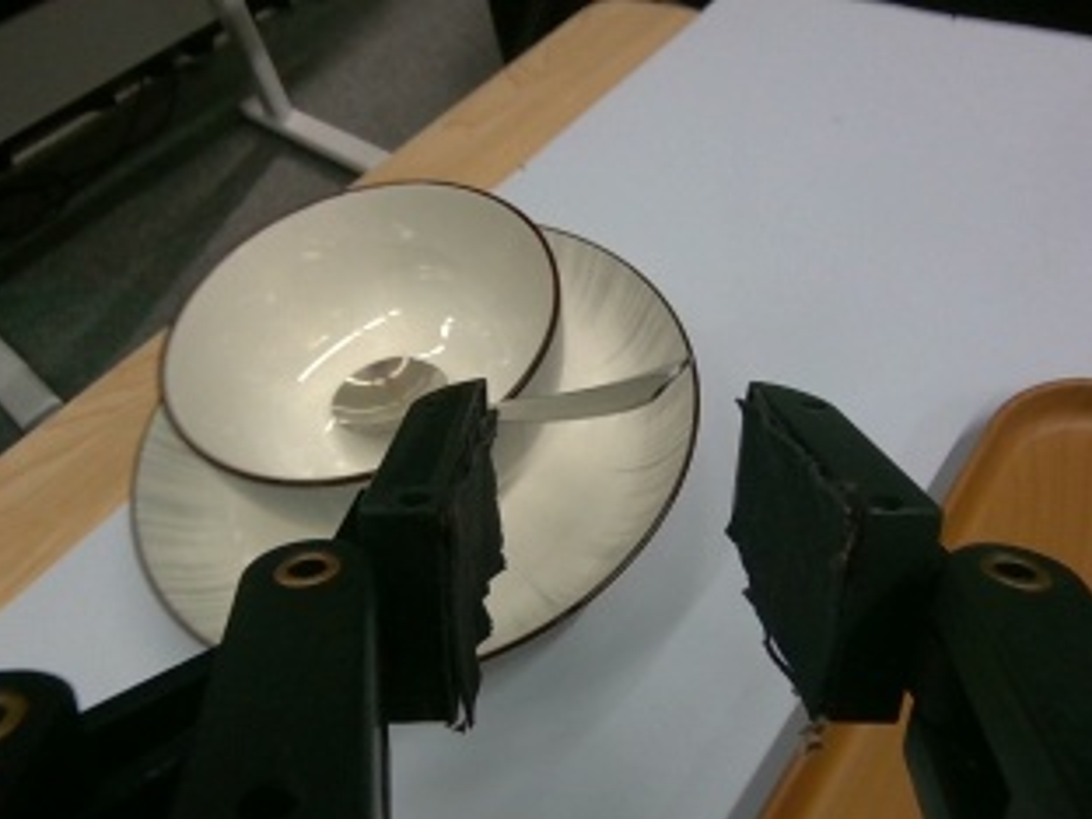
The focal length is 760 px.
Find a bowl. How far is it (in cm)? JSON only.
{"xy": [404, 271], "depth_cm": 25.0}
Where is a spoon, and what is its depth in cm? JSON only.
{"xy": [372, 397], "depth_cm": 25.1}
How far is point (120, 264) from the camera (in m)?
1.505
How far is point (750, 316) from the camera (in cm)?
28.4
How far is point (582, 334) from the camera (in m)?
0.268
